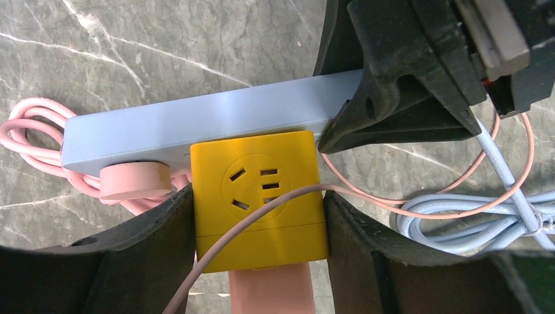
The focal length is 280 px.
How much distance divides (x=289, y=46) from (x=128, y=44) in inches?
5.40

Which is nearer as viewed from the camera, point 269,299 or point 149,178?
point 269,299

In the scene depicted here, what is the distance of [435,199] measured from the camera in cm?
22.4

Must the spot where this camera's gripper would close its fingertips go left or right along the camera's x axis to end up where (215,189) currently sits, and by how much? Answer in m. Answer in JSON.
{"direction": "left", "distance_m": 0.021}

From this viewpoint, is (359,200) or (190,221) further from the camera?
(359,200)

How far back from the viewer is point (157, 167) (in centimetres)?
15.0

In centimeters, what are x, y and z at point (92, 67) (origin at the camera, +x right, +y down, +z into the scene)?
(-15.8, -7.8, 24.0)

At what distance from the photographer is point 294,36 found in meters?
0.235

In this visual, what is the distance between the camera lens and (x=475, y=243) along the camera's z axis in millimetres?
218

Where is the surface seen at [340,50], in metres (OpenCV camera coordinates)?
(0.029, -0.050, 0.131)

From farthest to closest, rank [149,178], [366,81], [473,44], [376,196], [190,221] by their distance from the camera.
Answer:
1. [376,196]
2. [149,178]
3. [190,221]
4. [366,81]
5. [473,44]

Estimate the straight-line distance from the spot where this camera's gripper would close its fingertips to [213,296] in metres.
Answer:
0.140

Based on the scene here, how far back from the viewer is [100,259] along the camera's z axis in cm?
5.8

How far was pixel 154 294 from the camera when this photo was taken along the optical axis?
8.3 cm

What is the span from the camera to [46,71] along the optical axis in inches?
9.49

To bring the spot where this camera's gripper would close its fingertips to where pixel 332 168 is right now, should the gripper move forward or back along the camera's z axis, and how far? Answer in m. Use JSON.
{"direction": "forward", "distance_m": 0.085}

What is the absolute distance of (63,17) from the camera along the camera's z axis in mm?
240

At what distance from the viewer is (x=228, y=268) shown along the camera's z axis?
0.120 m

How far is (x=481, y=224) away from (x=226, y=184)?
8.58 inches

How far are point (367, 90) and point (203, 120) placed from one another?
3.18 inches

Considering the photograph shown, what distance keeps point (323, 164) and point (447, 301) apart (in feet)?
0.622

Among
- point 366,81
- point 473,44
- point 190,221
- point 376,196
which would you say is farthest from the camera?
point 376,196

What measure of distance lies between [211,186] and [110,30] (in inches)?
7.91

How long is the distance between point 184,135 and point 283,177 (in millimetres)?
53

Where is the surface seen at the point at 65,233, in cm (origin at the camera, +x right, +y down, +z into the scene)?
(-18.2, 6.4, 24.0)

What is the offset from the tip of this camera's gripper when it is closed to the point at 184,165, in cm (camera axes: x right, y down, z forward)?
(-4.7, -1.4, 1.3)

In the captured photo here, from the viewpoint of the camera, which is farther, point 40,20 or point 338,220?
point 40,20
